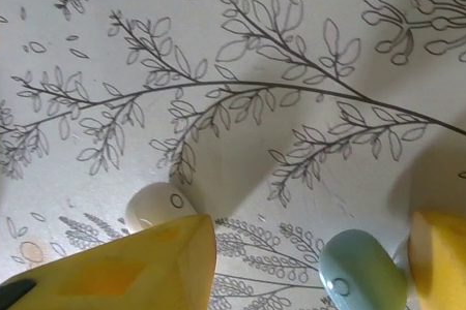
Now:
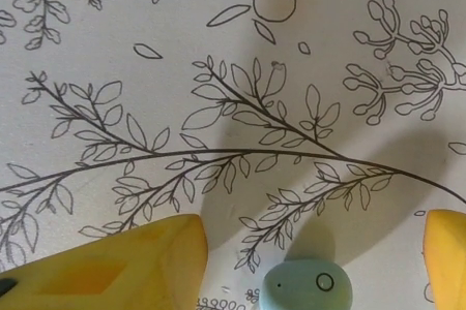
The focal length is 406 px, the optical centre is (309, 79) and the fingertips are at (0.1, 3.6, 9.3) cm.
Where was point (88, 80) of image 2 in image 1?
[147, 16]
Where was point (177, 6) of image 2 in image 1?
out of view
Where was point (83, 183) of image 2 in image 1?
[149, 103]
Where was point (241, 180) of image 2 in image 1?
[268, 113]
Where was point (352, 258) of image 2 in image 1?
[385, 211]
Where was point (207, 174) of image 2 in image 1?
[239, 104]
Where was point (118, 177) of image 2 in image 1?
[172, 100]
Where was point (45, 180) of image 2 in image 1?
[125, 98]
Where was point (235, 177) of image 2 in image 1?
[263, 109]
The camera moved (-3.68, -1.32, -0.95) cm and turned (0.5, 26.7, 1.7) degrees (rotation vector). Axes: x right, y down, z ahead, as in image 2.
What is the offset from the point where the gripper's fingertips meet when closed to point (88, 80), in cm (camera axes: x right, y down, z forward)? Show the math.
Match in image 1: (147, 16)
Lens distortion: small
With the camera's turn undone = (147, 16) rotated by (-0.5, -26.7, -1.7) degrees = (-151, 6)
Shift in x = -151 - 88 = -239 px
Pixels from centre = -151 - 309 = -460 px
Depth = (focal length * move right - pixels from centre * move ahead) / shift = (406 * (-3.68) - (-460) * (-0.95)) / (-239) = (-1494.08 - 437) / (-239) = -1931.08 / (-239) = 8.1 cm
Right of the camera = (x - centre x) * depth / focal length = (88 - 309) * 8.1 / 406 = -4.4 cm
Down from the camera = (y - centre y) * depth / focal length = (80 - 79) * 8.1 / 406 = 0.0 cm
From the fingertips = (right, down, depth) - fingertips = (-4.4, 0.0, 8.1) - (0.1, 3.6, 9.3) = (-4.5, -3.6, -1.2) cm
Between the fingers? no
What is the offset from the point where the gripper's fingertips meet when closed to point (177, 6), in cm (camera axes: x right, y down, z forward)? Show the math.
Match in image 1: out of view, so can't triangulate
Depth by eye ~ 8.1 cm
Right of the camera = (x - centre x) * depth / focal length = (177 - 309) * 8.1 / 406 = -2.6 cm
Down from the camera = (y - centre y) * depth / focal length = (6 - 79) * 8.1 / 406 = -1.5 cm
From the fingertips = (right, down, depth) - fingertips = (-2.6, -1.5, 8.1) - (0.1, 3.6, 9.3) = (-2.7, -5.1, -1.2) cm
Between the fingers? no
